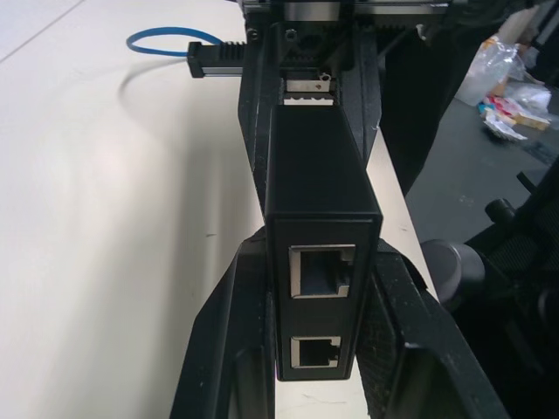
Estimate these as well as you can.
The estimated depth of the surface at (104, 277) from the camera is 7.9 inches.
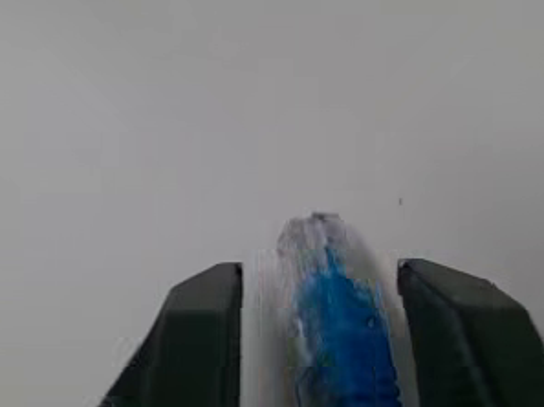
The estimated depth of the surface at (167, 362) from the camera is 2.8 inches.
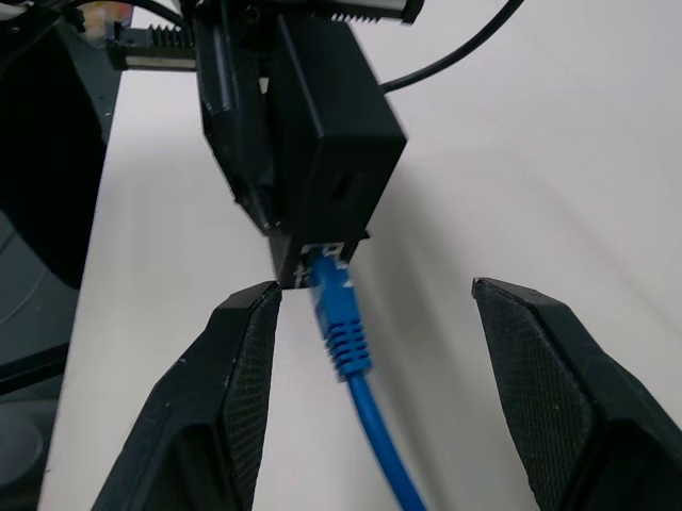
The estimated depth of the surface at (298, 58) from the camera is 3.7 inches.
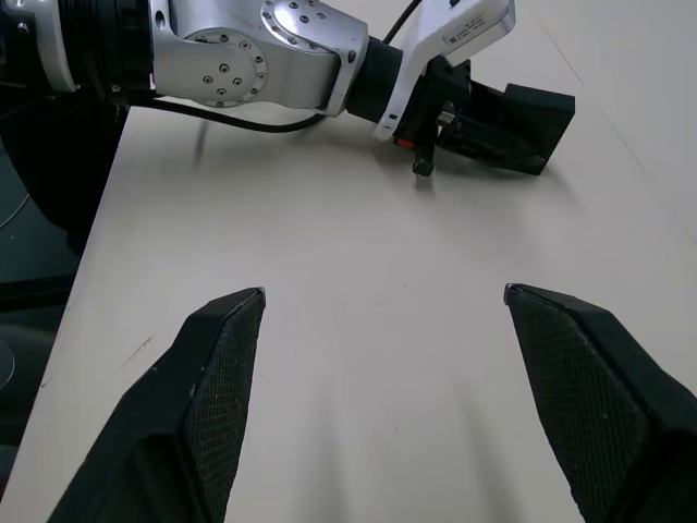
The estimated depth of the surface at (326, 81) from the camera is 10.4 inches.
